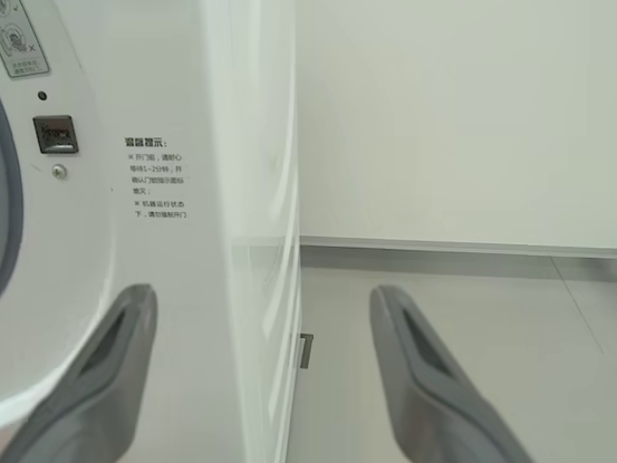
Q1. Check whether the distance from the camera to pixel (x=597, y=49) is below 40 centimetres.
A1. No

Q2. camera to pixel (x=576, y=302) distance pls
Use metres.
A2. Close to 0.94 metres.

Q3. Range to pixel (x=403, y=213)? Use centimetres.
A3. The camera is 93 centimetres from pixel (x=403, y=213).

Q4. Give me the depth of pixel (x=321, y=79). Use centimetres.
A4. About 83 centimetres.

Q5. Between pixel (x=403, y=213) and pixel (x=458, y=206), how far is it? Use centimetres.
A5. Around 8 centimetres, point to point.

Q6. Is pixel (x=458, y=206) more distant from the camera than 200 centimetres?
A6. No

